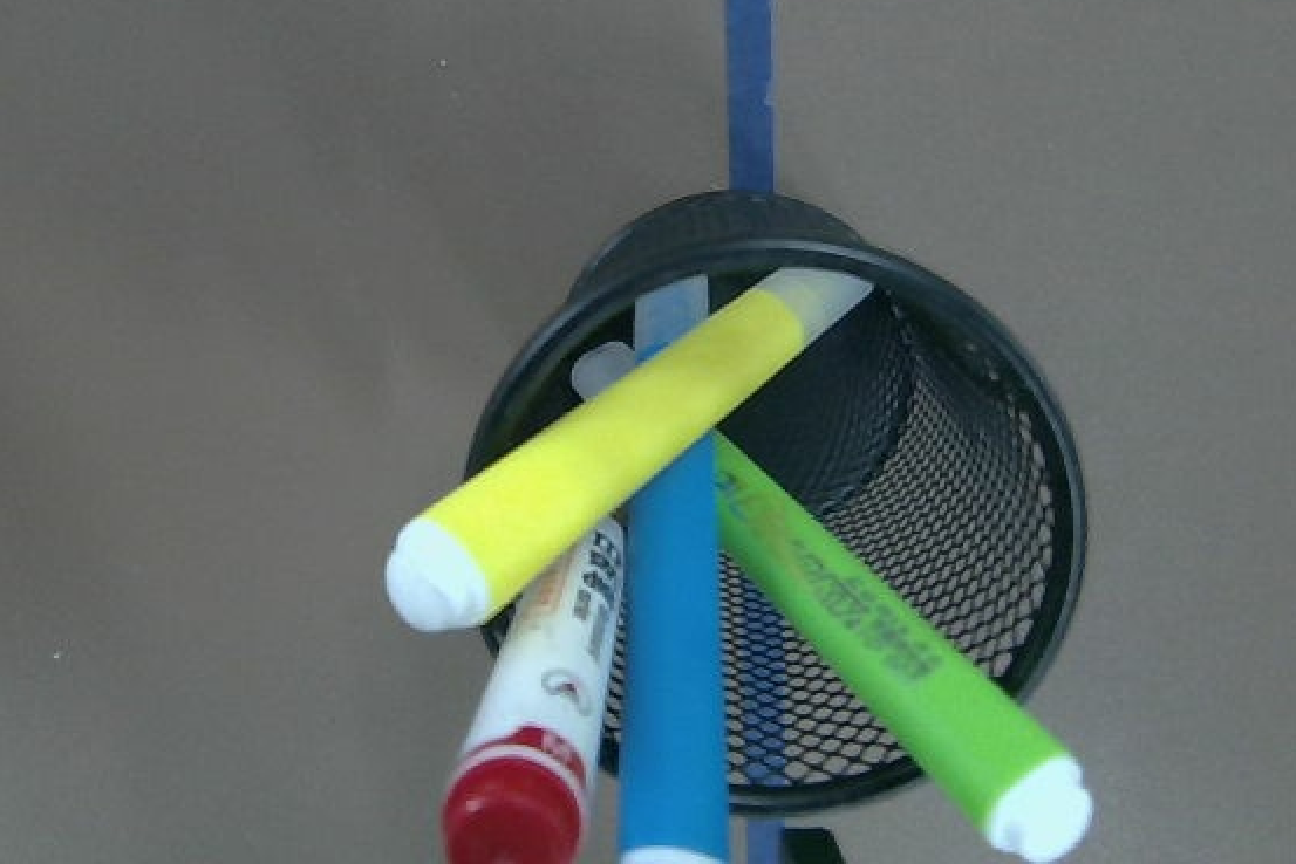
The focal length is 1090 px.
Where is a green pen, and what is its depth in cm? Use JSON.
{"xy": [882, 645], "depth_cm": 15.9}
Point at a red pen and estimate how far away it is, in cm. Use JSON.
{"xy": [530, 773], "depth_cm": 11.6}
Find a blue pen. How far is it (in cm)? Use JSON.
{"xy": [673, 654], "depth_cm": 15.8}
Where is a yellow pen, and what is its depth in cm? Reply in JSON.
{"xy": [608, 453], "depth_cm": 15.8}
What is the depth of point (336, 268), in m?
0.25
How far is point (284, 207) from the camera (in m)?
0.25
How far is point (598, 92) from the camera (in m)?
0.24
